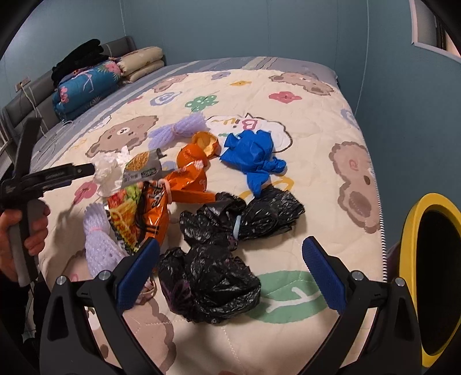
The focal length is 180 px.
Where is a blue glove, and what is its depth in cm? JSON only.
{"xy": [253, 155], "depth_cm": 23.9}
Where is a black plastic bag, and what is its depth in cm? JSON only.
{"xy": [210, 279], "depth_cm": 10.7}
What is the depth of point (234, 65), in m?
1.02
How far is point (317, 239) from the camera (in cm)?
16.3
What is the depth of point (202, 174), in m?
0.20
